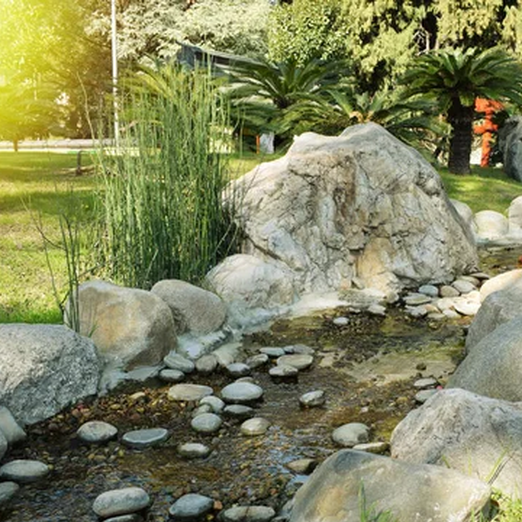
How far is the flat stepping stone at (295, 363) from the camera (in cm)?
456.6
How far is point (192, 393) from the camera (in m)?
4.055
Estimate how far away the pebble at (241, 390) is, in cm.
401.8
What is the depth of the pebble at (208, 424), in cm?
363.1
